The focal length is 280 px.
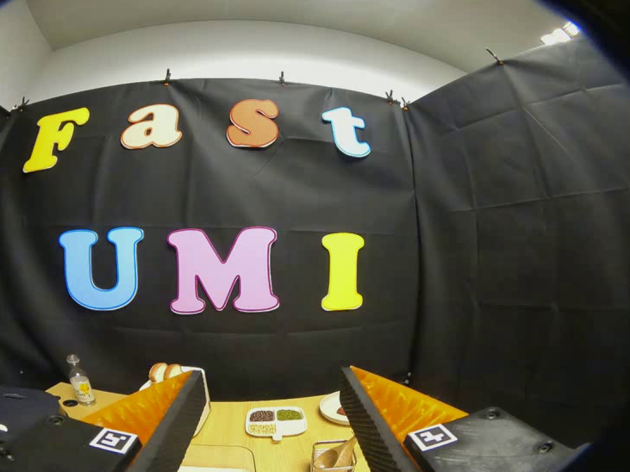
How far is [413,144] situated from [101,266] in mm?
1574

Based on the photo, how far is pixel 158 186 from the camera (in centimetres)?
83.3

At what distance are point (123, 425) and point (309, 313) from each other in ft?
2.99

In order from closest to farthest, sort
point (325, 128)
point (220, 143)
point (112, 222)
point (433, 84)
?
point (112, 222), point (220, 143), point (325, 128), point (433, 84)

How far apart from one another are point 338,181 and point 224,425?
1049 millimetres

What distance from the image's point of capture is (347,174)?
1.14 m

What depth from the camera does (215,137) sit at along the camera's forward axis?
0.94 meters

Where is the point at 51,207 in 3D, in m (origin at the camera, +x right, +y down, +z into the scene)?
(-0.937, -0.140, 0.651)

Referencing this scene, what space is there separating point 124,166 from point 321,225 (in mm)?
775

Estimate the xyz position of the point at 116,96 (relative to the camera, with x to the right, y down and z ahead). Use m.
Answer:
(-0.805, -0.705, 0.808)

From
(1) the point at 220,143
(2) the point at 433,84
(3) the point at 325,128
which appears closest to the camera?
(1) the point at 220,143

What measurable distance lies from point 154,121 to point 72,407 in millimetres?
1198

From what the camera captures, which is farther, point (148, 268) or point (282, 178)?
point (282, 178)

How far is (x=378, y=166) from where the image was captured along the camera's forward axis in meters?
1.23

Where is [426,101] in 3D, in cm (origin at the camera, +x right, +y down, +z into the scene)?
(67.8, -88.1, 133.7)

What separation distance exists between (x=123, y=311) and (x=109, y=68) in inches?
53.73

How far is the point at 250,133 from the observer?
3.324 ft

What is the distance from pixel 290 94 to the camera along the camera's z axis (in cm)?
113.0

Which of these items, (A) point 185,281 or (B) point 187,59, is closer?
(A) point 185,281

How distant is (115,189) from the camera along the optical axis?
2.513ft

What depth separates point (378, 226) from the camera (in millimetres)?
1132

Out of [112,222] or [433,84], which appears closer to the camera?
[112,222]

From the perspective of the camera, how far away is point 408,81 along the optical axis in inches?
66.83
